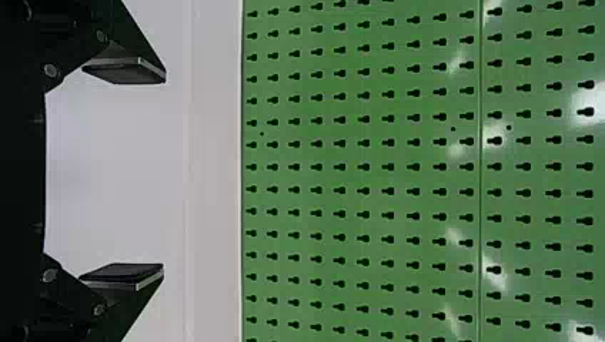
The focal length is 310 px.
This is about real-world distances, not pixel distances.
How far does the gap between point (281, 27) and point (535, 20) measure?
0.498 meters

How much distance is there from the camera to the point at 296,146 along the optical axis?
2.233 feet

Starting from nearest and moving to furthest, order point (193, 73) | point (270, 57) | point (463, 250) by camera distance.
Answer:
point (193, 73) → point (463, 250) → point (270, 57)

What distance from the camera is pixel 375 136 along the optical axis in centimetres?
63.8

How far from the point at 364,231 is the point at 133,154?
448 mm

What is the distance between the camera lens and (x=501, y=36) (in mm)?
587

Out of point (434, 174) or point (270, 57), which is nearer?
point (434, 174)

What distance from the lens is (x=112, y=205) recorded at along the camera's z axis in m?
0.386

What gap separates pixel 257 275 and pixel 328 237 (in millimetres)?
187

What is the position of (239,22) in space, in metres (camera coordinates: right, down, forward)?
(-0.146, -0.342, 0.689)

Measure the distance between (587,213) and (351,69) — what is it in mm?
515

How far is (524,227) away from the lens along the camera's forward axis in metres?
0.575

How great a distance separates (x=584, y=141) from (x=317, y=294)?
1.942 ft

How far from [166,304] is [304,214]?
0.317 metres

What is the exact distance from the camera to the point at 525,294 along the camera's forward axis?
57.5 centimetres

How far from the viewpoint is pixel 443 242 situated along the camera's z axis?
2.005 ft

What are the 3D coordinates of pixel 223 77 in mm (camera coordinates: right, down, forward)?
(-165, -197, 629)

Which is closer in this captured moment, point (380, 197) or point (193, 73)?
point (193, 73)

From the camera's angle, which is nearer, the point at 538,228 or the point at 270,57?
the point at 538,228

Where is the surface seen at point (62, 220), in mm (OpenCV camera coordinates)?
(-280, 54, 352)

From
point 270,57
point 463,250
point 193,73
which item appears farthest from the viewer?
point 270,57

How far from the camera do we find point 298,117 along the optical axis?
2.211ft

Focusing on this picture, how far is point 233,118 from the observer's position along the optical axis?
67.0cm
